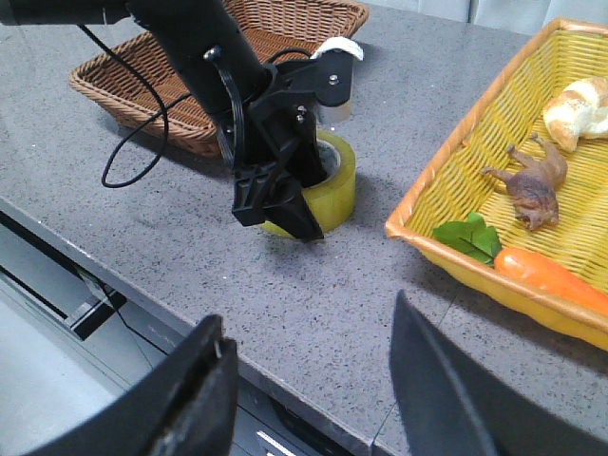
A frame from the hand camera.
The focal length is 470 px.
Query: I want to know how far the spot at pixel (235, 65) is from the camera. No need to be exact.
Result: Roughly 13 inches from the viewpoint.
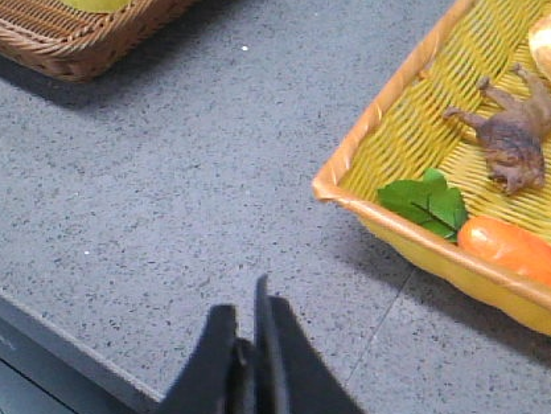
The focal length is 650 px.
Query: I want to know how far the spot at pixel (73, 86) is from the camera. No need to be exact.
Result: Roughly 20 inches from the viewpoint.
